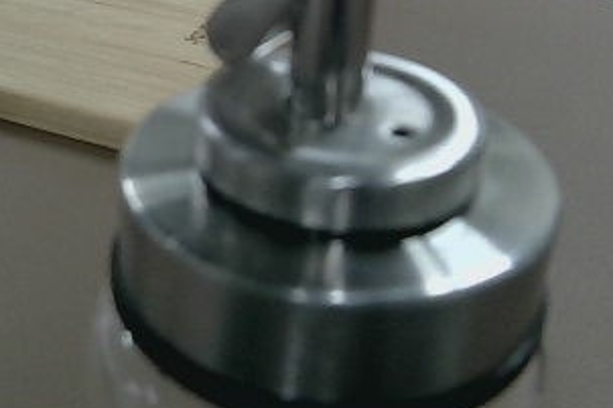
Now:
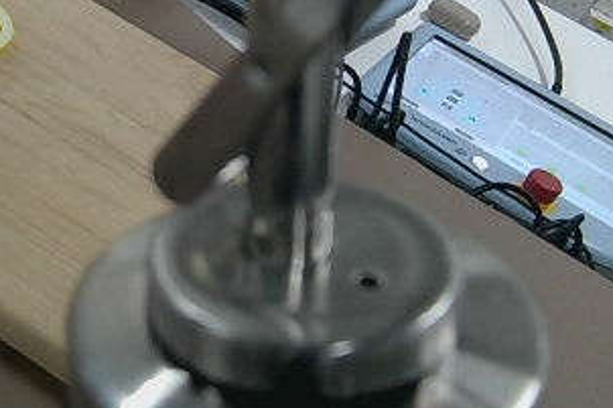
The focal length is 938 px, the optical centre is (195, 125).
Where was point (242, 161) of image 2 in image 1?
moved
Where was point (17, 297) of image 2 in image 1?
[68, 96]
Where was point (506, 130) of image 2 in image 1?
out of view
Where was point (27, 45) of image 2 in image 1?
out of view
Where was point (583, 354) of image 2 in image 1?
out of view
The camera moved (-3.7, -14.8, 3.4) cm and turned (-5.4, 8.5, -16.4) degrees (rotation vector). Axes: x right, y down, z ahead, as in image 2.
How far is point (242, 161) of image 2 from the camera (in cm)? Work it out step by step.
Match in image 1: it moved, so can't triangulate
Estimated depth ≈ 16.0 cm
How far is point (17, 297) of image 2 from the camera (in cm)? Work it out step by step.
Match in image 1: (68, 96)
Lens distortion: small
Without the rotation = (68, 96) rotated by (5.4, -8.5, 16.4) degrees = (-51, -51)
Shift in y = -51 - 297 = -348 px
Pixels from centre = -51 - 125 = -176 px
Depth = (focal length × move down - pixels from centre × move ahead) / shift = (938 × (-14.8) - (-176) × 3.4) / (-348) = (-13882.4 - (-598.4)) / (-348) = -13284 / (-348) = 38.2 cm
